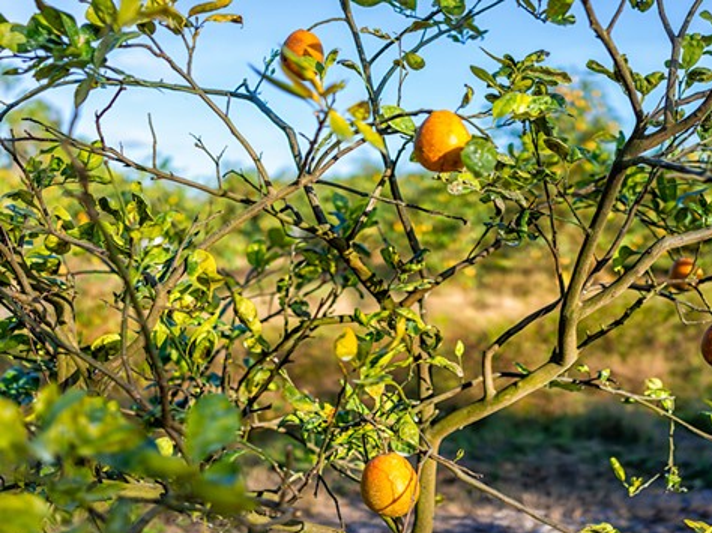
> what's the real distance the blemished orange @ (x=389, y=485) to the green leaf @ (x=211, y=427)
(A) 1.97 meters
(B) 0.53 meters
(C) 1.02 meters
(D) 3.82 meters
(B) 0.53 meters
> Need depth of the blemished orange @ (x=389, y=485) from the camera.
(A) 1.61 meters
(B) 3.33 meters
(A) 1.61 meters
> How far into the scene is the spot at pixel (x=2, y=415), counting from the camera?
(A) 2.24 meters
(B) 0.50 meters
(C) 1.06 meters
(C) 1.06 meters
